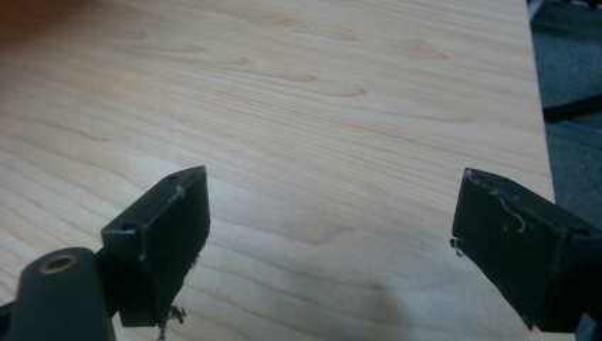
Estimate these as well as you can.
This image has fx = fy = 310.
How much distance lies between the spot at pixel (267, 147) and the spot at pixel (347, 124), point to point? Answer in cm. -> 4.9 cm
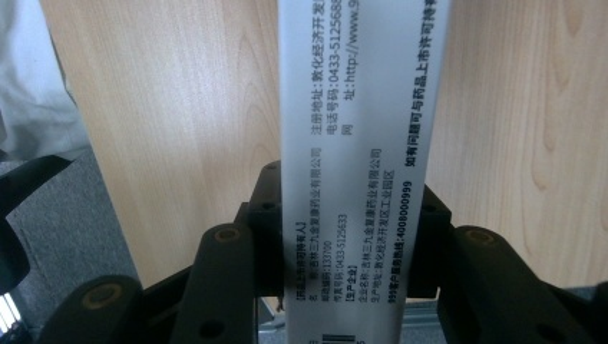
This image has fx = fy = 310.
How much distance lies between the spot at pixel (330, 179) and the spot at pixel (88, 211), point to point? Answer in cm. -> 107.5 cm
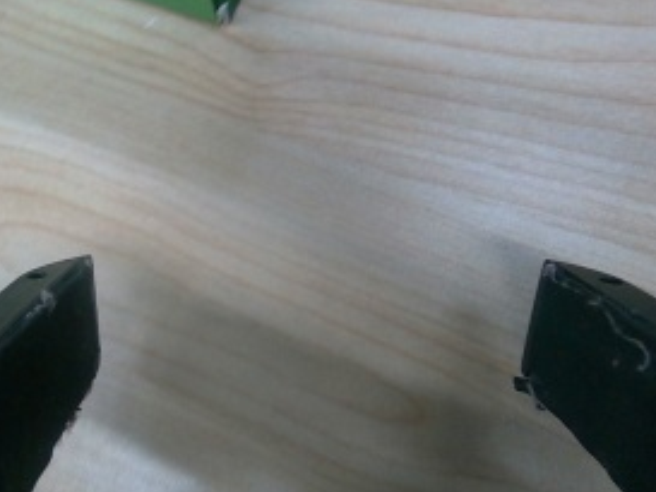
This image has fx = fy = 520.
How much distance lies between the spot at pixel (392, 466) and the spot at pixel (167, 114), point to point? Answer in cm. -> 9.2 cm
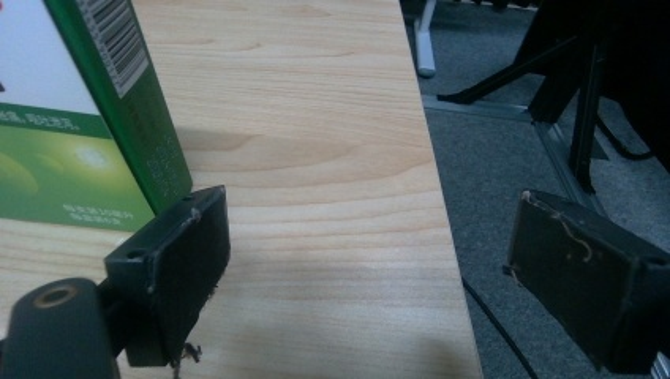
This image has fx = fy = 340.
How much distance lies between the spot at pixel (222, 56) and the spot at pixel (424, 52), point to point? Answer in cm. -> 133.5 cm
